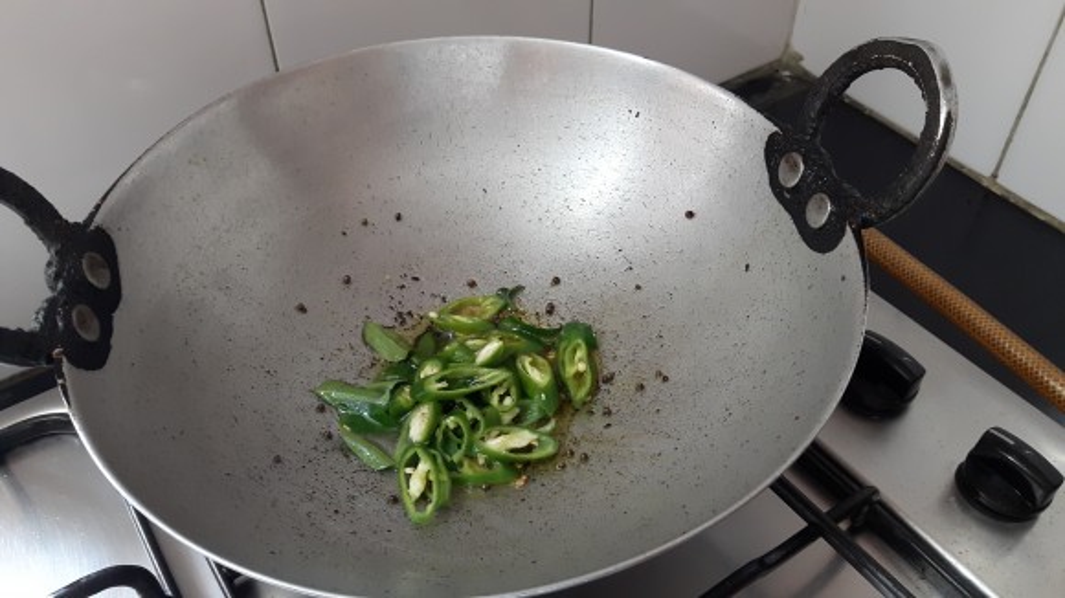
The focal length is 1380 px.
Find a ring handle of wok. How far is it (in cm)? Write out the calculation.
Location: (816, 166)
Endpoints: (795, 226), (939, 50)
Size in pixels = √((939 − 795)² + (226 − 50)²) = 227 px
Physical size ≈ 8.2 cm
Distance = focal length × physical size ÷ size in pixels = 1380 × 8.2 ÷ 227 = 49.9 cm
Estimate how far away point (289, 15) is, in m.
0.592
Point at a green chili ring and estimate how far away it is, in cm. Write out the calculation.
Location: (515, 444)
Endpoints: (474, 441), (557, 446)
Size in pixels = √((557 − 474)² + (446 − 441)²) = 83 px
Physical size ≈ 3.1 cm
Distance = focal length × physical size ÷ size in pixels = 1380 × 3.1 ÷ 83 = 51.5 cm
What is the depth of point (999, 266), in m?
0.668
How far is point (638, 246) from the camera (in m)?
0.578
